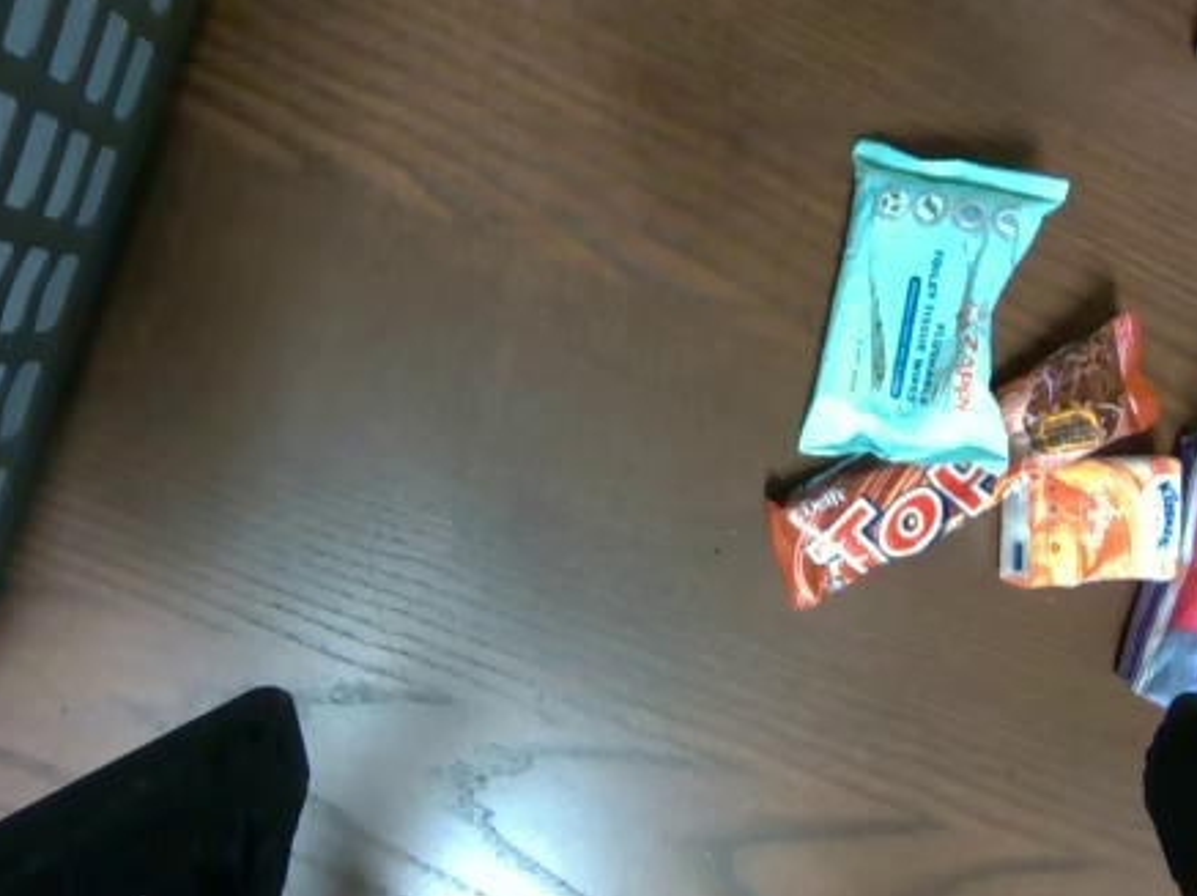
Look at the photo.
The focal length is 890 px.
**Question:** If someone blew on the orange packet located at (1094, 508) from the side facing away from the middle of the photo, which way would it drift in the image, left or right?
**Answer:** left

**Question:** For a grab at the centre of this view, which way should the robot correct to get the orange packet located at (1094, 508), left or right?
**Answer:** right

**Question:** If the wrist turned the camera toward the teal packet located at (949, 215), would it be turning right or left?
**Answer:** right

